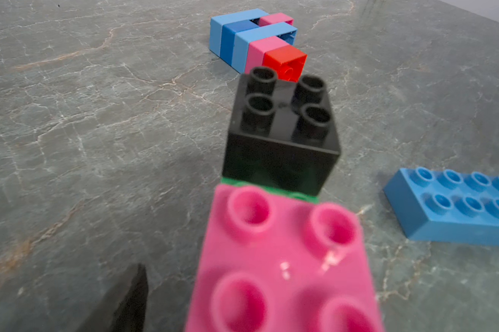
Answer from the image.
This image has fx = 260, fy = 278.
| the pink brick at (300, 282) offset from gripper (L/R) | Right by 0.6 inches. |
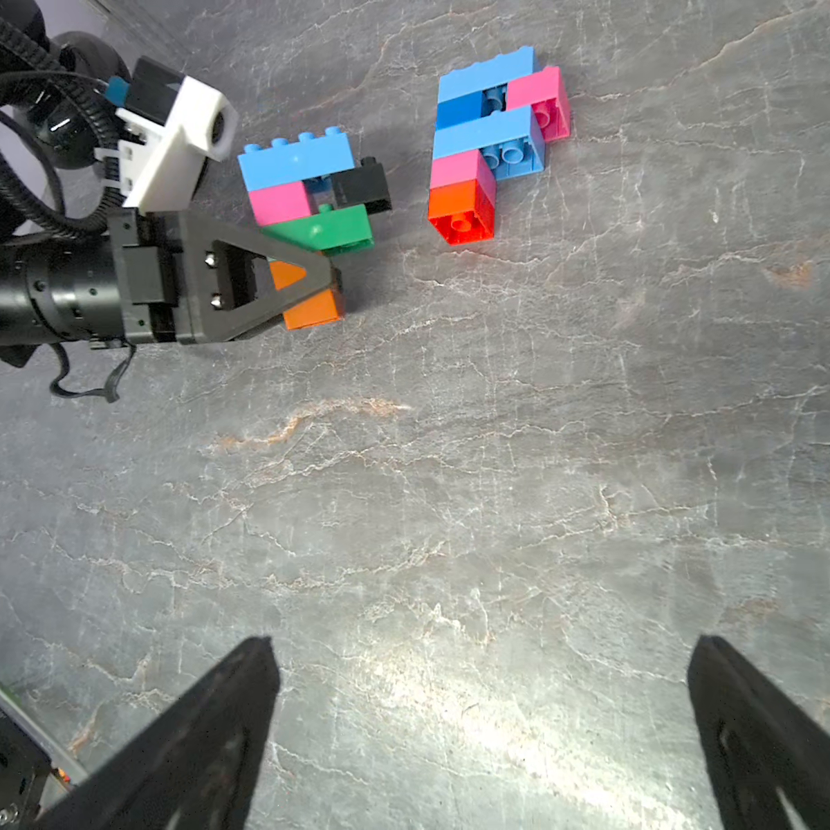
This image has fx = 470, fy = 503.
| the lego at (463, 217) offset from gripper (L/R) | Left by 0.5 inches. |
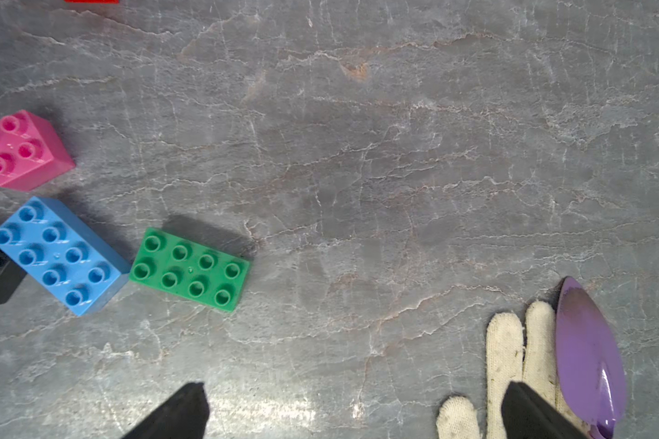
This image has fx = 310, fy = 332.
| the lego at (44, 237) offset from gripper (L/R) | Left by 6.9 inches. |
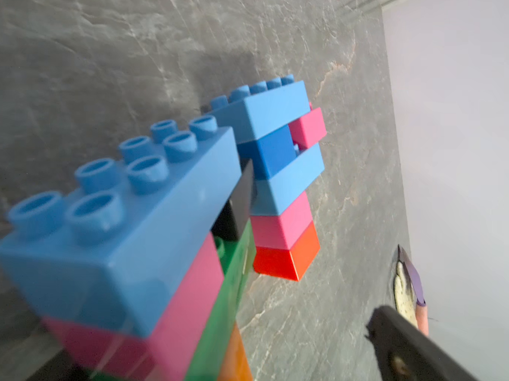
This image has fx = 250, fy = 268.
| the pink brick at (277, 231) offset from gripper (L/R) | Right by 0.7 inches. |
